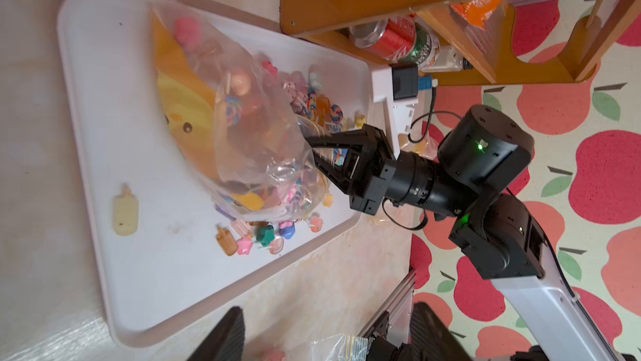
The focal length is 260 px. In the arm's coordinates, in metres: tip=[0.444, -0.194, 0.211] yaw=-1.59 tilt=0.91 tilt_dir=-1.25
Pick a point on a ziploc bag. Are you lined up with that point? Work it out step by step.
Ziploc bag: at (214, 104)
Going straight down, the gripper lands at: (143, 204)
Gap right in the picture ~ 0.037 m
Gap up in the picture ~ 0.075 m
Picture right, in the arm's axes = (cos(yaw), sin(yaw)) = (cos(-1.59), sin(-1.59)) = (-0.019, -1.000)
Picture up, in the arm's axes = (-sin(yaw), cos(yaw)) = (1.000, -0.019)
Move = gap right * picture right + gap up * picture up = 0.037 * (-0.019, -1.000) + 0.075 * (1.000, -0.019) = (0.074, -0.038) m
Goal = tip + move = (0.444, -0.194) + (0.074, -0.038) = (0.518, -0.232) m
Length of the move = sqrt(0.074**2 + (-0.038)**2) = 0.083 m
Lined up (within 0.02 m)? 0.083 >= 0.02, so no
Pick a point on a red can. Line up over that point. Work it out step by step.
Red can: at (386, 37)
Going straight down, the gripper lands at: (143, 204)
Gap right in the picture ~ 0.272 m
Gap up in the picture ~ 0.159 m
Picture right, in the arm's axes = (cos(yaw), sin(yaw)) = (cos(-1.59), sin(-1.59)) = (-0.019, -1.000)
Picture up, in the arm's axes = (-sin(yaw), cos(yaw)) = (1.000, -0.019)
Move = gap right * picture right + gap up * picture up = 0.272 * (-0.019, -1.000) + 0.159 * (1.000, -0.019) = (0.154, -0.275) m
Goal = tip + move = (0.444, -0.194) + (0.154, -0.275) = (0.598, -0.469) m
Length of the move = sqrt(0.154**2 + (-0.275)**2) = 0.315 m
Lined up before moving (within 0.02 m)? 0.315 >= 0.02, so no
